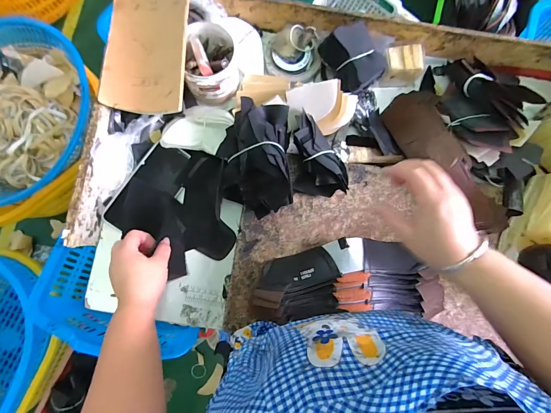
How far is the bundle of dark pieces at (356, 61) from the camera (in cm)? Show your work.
Endpoints: (335, 29), (370, 86)
Physical size ≈ 11.1 cm
Size in pixels = √((370 - 335)² + (86 - 29)²) = 67 px
Focal length ≈ 320 px
Depth = focal length × physical size / size in pixels = 320 × 11.1 / 67 = 53.0 cm
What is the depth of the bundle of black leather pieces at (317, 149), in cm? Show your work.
Endpoints: (304, 110), (304, 193)
Physical size ≈ 13.1 cm
Size in pixels = 193 - 110 = 83 px
Depth = focal length × physical size / size in pixels = 320 × 13.1 / 83 = 50.5 cm
